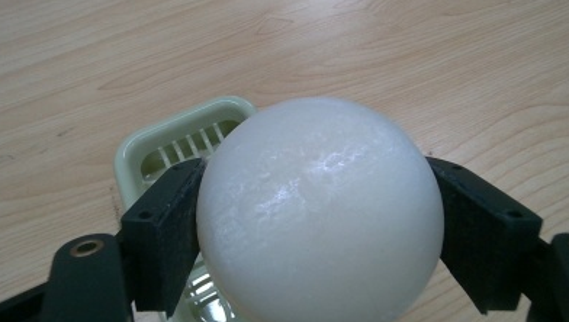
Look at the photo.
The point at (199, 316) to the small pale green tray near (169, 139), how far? 9.4 cm
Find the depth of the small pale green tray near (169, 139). 17.8 cm
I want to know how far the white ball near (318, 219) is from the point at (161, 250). 3.4 cm
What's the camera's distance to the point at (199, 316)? 14.5 cm
